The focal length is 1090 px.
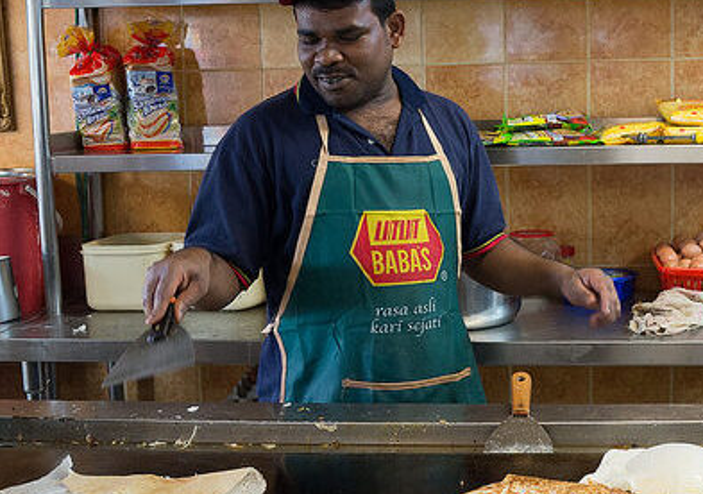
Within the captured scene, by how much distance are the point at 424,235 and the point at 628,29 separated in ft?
4.91

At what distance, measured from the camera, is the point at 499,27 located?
3.58 meters

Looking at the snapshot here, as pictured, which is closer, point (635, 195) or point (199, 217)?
point (199, 217)

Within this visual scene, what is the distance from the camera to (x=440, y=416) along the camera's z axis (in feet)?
6.29

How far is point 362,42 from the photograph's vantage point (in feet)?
7.47

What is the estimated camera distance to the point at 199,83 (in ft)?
12.4

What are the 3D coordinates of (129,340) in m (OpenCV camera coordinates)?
(-0.64, 0.27, 3.14)

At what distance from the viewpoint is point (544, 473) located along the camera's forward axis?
1.75 m

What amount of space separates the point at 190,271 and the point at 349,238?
45 centimetres

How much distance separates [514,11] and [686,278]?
3.43 feet

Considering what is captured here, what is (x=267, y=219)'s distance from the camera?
2.38m

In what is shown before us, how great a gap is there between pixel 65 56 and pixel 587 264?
1893 mm

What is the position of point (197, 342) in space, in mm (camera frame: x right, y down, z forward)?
(-447, 279, 3179)

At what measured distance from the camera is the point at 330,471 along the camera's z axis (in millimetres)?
1767

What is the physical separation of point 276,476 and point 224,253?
2.06 ft

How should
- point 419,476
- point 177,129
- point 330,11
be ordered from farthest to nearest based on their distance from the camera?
1. point 177,129
2. point 330,11
3. point 419,476

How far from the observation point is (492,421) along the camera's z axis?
6.22 feet

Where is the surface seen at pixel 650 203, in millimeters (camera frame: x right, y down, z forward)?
(991, -145, 3584)

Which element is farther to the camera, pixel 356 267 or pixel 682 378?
pixel 682 378

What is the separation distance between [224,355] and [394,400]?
0.93m

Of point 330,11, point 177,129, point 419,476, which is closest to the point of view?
point 419,476

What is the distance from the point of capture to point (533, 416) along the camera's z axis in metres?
1.91

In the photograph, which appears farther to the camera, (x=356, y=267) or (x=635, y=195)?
(x=635, y=195)
